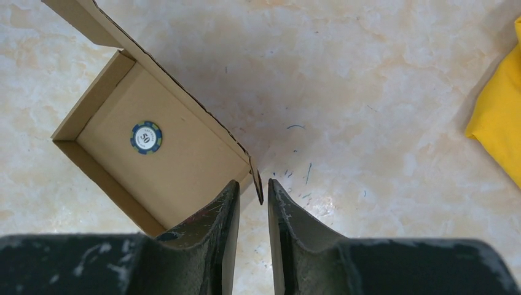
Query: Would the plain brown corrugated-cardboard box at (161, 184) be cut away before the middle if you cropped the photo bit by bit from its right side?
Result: no
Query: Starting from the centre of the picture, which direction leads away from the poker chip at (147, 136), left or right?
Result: right
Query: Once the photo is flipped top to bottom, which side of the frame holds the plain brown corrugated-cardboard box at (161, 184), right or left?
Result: left
